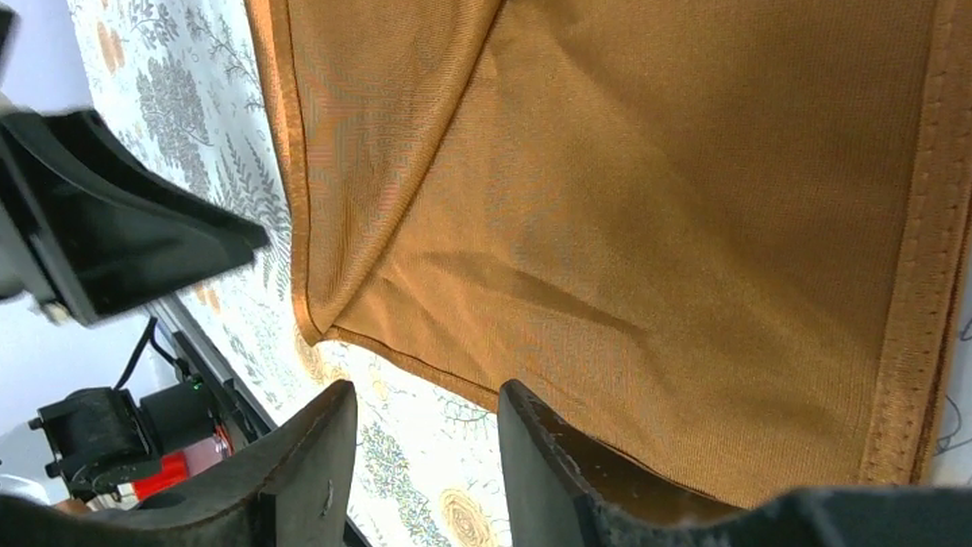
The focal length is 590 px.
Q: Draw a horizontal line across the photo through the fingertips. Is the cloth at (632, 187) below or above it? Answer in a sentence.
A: The cloth at (632, 187) appears above the fingertips in the photo.
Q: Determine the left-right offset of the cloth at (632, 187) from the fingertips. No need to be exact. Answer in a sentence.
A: Taken left-right from the claw, the cloth at (632, 187) is located 0.05 m right.
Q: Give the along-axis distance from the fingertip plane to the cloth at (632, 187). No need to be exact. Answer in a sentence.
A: To be level with the cloth at (632, 187), the gripper must still advance 0.03 m.
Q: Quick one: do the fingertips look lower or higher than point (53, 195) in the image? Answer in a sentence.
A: The fingertips are lower in the image.
